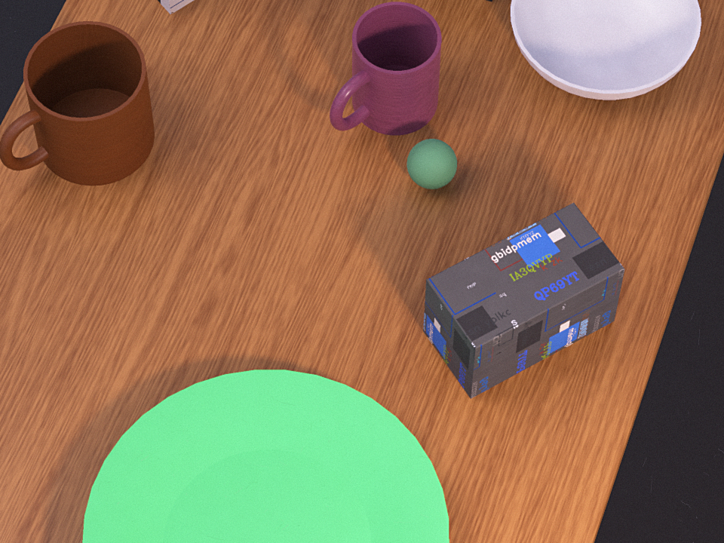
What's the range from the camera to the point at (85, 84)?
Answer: The camera is 1.80 m from the point at (85, 84).
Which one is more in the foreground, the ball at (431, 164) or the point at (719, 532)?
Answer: The closer one is the ball at (431, 164).
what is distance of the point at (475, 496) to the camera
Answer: I'd say 1.64 m.
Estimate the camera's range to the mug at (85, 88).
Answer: Estimated at 1.81 m.
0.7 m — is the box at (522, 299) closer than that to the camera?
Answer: Nope.
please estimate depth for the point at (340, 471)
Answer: Maybe 1.64 m.
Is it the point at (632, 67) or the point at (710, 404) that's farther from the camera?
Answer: My answer is the point at (710, 404).
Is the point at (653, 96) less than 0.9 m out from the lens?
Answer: Nope.
